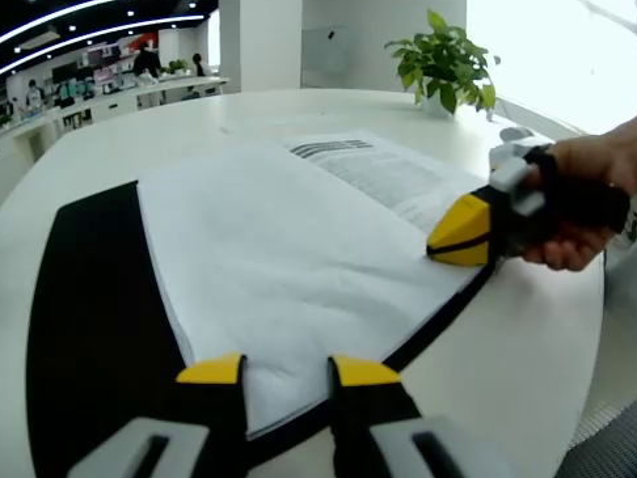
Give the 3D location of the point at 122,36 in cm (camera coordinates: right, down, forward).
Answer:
(-444.5, -482.9, 388.2)

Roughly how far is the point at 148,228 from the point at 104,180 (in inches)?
6.94

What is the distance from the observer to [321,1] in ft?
8.75

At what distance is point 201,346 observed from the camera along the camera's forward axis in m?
0.12

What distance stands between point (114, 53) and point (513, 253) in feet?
17.84

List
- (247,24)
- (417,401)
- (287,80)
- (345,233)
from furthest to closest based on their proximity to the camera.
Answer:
(287,80), (247,24), (345,233), (417,401)

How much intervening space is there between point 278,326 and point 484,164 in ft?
1.50

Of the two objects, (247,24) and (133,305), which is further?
(247,24)

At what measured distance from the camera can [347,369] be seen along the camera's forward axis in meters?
0.10

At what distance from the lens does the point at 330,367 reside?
0.11 meters

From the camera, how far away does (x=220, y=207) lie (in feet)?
0.75

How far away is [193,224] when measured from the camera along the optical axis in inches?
8.18

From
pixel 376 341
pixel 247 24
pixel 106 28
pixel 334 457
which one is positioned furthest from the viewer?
pixel 106 28

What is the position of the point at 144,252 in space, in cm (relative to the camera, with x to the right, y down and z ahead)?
(-12.9, 1.1, 17.7)

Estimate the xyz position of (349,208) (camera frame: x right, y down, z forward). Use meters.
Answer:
(0.026, -0.025, 0.230)

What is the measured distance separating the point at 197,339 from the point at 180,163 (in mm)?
274

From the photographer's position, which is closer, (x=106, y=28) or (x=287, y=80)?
(x=287, y=80)

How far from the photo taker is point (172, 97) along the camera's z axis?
3.70 m

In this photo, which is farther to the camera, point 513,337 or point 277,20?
point 277,20

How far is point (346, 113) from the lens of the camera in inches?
24.73

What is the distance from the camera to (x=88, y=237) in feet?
0.60

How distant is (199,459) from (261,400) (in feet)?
0.21

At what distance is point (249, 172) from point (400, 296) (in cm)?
20.8
